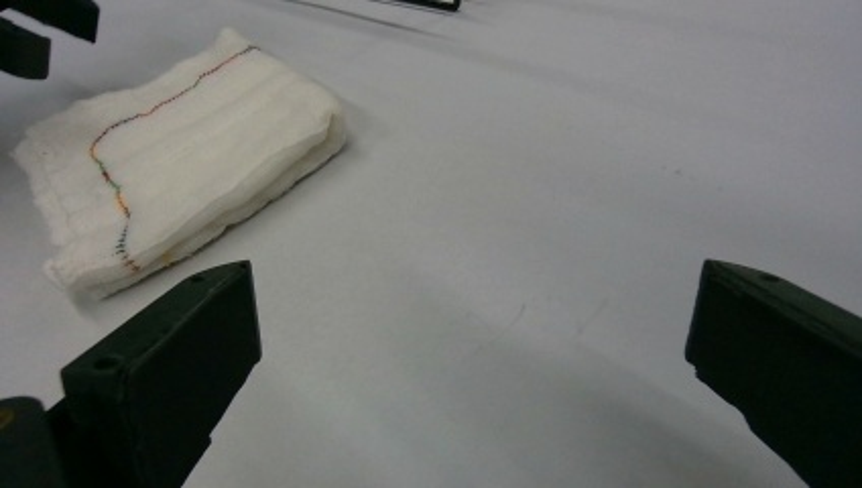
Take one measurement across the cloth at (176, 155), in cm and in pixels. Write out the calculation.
Actual span ≈ 14.2 cm
Opposite edges: (46, 222), (316, 84)
Span in the image = √((316 − 46)² + (222 − 84)²) = 303 px
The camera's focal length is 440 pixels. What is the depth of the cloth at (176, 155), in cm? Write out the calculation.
Distance = focal length × actual span / span in the image = 440 × 14.2 / 303 = 20.6 cm
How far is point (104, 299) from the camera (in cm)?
18.2
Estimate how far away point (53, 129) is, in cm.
23.9
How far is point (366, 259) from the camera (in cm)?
16.7
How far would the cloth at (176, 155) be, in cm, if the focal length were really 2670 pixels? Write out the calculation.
Distance = focal length × actual span / span in the image = 2670 × 14.2 / 303 = 125.1 cm
